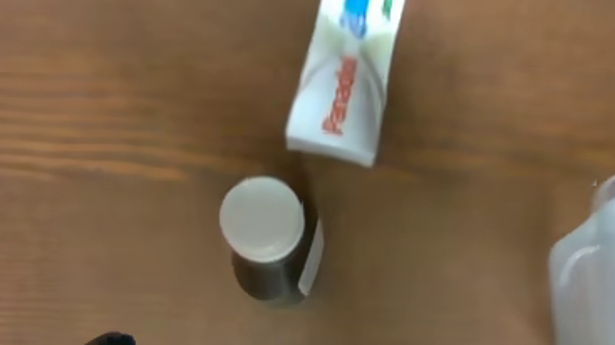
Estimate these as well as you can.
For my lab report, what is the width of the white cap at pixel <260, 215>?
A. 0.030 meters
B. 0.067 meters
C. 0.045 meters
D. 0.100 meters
A
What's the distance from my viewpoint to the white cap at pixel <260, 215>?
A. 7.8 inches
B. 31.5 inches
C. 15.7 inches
A
